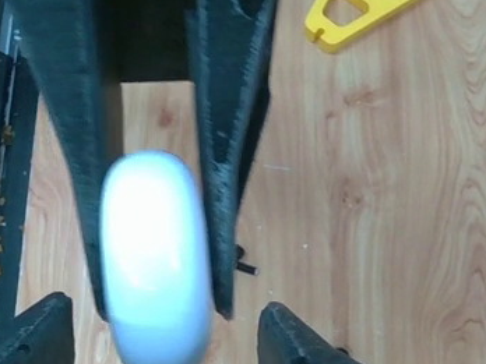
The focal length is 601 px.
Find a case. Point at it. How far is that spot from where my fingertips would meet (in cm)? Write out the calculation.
Where the fingertips would meet: pixel (164, 311), depth ≈ 14.9 cm
Case: pixel (157, 264), depth ≈ 12.3 cm
Ahead = object depth − fingertip depth = 12.3 − 14.9 = -2.6 cm
Right of the fingertips ≈ 0.0 cm
Down from the fingertips ≈ -1.3 cm
Total distance = √(ahead² + right² + down²) = √((-2.6)² + 0.0² + (-1.3)²) = 2.9 cm
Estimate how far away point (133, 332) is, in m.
0.12
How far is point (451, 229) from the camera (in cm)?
48.8
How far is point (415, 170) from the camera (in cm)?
50.0
